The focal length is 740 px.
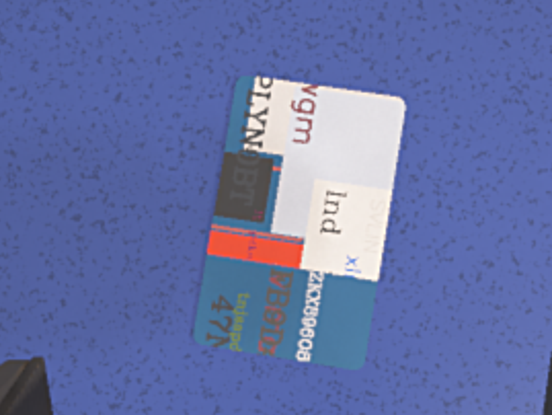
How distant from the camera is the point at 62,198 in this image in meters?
0.241

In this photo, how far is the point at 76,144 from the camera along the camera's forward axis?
244 millimetres

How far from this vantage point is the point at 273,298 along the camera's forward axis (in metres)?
0.228

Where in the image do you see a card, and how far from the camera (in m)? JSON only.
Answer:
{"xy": [300, 222], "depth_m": 0.231}

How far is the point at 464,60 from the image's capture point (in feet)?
0.770

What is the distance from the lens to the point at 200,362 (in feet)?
0.749

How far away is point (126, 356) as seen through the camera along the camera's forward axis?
23.1 cm

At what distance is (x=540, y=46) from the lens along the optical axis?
0.764ft

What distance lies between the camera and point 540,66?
0.760ft
